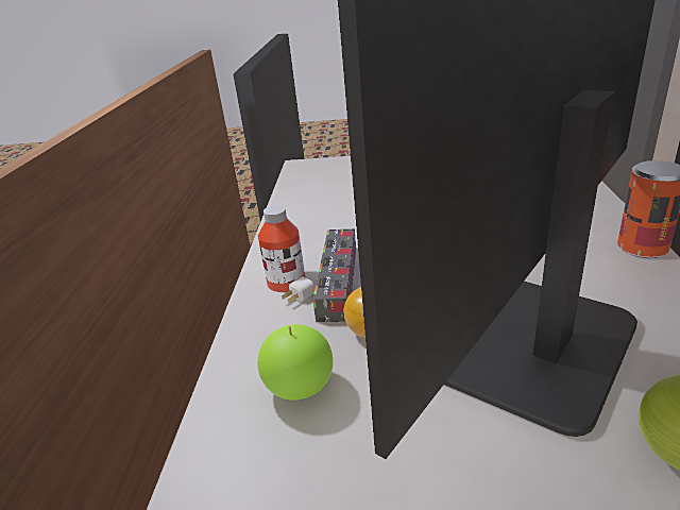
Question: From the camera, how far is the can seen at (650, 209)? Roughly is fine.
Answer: 69 centimetres

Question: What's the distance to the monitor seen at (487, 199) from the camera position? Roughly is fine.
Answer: 35 centimetres

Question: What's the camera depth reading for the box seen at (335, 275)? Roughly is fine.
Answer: 69 centimetres

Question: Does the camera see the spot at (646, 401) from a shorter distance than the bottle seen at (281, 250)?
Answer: yes

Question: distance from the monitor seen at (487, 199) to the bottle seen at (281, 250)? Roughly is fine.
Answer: 40 centimetres

